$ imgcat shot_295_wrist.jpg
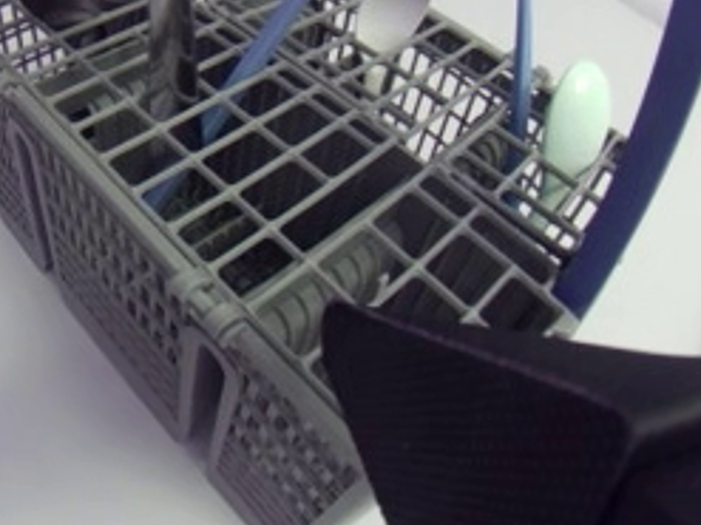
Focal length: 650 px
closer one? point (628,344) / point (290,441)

point (290,441)

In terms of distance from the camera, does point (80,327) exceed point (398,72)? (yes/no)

yes

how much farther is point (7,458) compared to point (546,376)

roughly 15 centimetres

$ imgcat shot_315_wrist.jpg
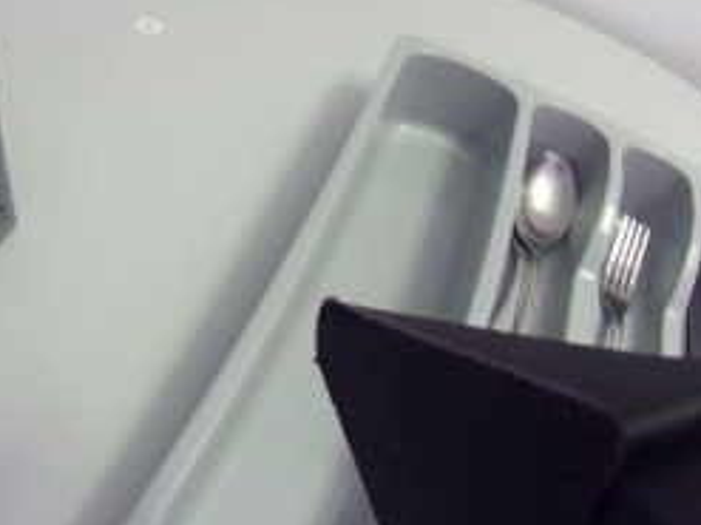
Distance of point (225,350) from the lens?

roughly 29 centimetres

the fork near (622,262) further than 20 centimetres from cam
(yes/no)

yes

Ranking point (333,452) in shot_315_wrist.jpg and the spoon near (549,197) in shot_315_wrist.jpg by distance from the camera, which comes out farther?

the spoon near (549,197) in shot_315_wrist.jpg

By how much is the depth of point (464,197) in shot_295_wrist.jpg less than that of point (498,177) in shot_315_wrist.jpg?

18 centimetres

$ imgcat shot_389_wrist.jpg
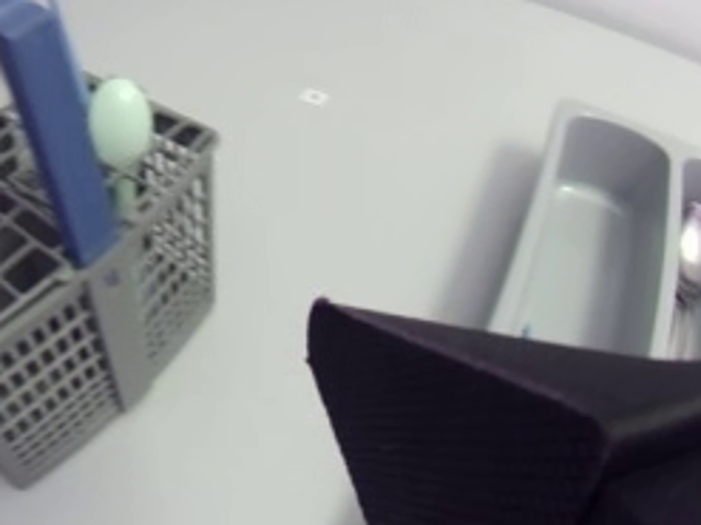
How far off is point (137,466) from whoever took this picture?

roughly 28 centimetres

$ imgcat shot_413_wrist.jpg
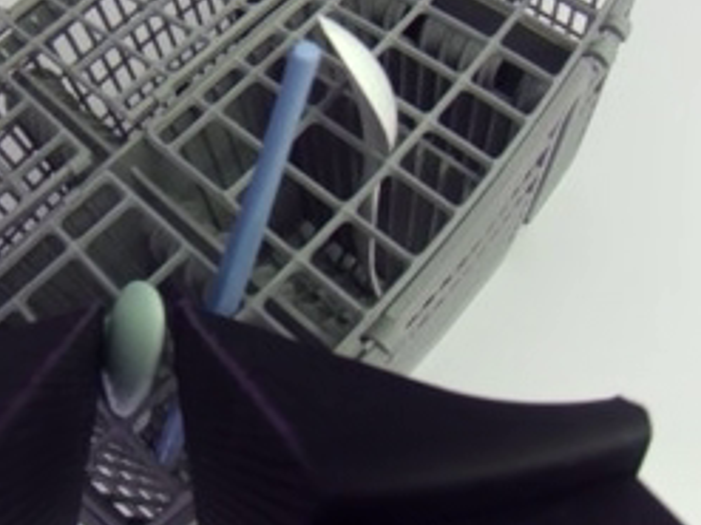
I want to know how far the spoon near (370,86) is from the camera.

roughly 13 centimetres

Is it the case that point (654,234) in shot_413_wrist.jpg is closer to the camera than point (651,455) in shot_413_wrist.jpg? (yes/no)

no

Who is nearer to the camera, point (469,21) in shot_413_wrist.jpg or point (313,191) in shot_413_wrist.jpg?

point (313,191) in shot_413_wrist.jpg

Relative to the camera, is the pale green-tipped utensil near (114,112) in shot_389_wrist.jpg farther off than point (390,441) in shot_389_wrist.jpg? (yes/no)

yes

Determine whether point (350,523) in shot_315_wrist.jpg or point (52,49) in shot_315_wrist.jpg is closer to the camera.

point (350,523) in shot_315_wrist.jpg

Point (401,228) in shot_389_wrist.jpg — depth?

roughly 39 centimetres

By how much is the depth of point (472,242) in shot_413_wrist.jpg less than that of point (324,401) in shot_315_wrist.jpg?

15 centimetres

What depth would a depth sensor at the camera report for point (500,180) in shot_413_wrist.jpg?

roughly 14 centimetres

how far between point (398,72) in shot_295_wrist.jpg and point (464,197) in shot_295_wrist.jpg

roughly 6 centimetres

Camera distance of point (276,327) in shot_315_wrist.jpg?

roughly 26 centimetres

